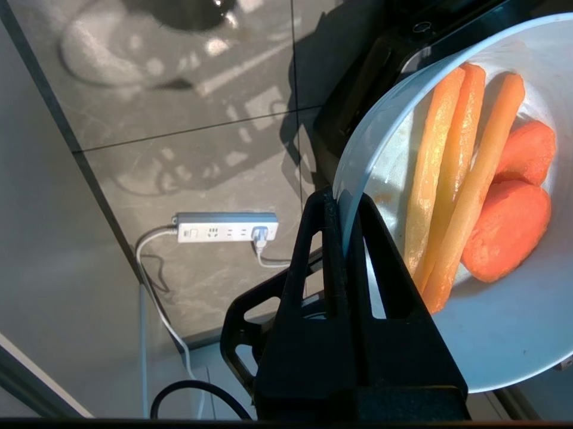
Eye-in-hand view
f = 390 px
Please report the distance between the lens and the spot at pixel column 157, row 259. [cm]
The spot at pixel column 157, row 259 lies at roughly 87.1 centimetres from the camera.
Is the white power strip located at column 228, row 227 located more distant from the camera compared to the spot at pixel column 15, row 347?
Yes.
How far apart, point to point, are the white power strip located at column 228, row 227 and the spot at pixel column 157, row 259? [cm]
From the white power strip located at column 228, row 227 to the spot at pixel column 157, row 259 it is 18.0 centimetres.
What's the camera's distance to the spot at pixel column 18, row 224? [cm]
From the viewpoint of this photo, the spot at pixel column 18, row 224 is 36.5 centimetres away.
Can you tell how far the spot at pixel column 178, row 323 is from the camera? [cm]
The spot at pixel column 178, row 323 lies at roughly 104.8 centimetres from the camera.
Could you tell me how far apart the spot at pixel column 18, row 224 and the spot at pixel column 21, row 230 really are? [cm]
Taking depth into account, the spot at pixel column 18, row 224 and the spot at pixel column 21, row 230 are 0.6 centimetres apart.
